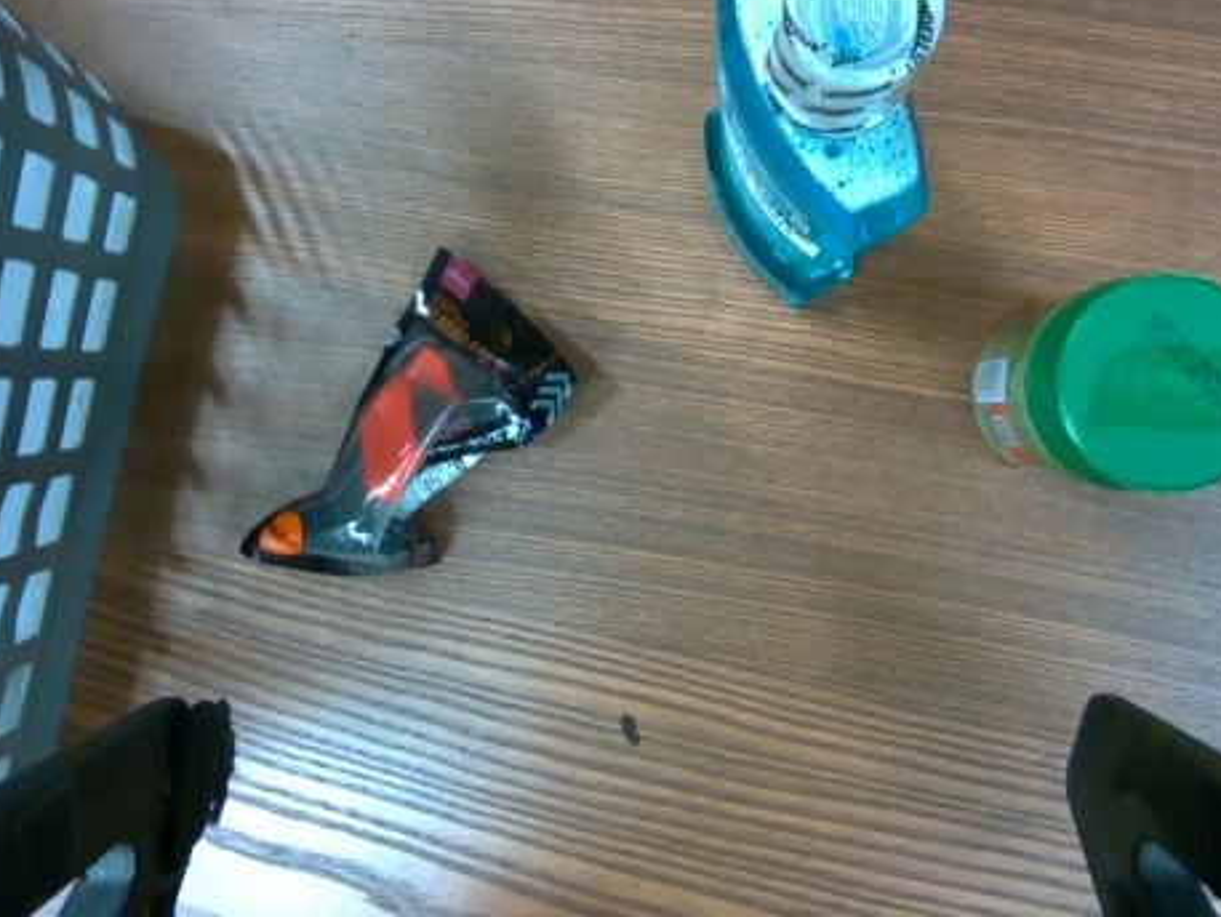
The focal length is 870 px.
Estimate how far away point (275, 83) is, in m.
0.352
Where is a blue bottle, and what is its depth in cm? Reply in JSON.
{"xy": [827, 19], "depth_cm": 16.7}
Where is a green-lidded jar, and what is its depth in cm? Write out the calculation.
Position in the image: (1129, 382)
Endpoints: (1129, 278), (1129, 489)
Apparent span = 489 − 278 = 211 px
Actual span ≈ 6.2 cm
Depth = focal length × actual span / apparent span = 870 × 6.2 / 211 = 25.6 cm
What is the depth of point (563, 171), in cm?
34.6
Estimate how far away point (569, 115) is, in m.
0.345
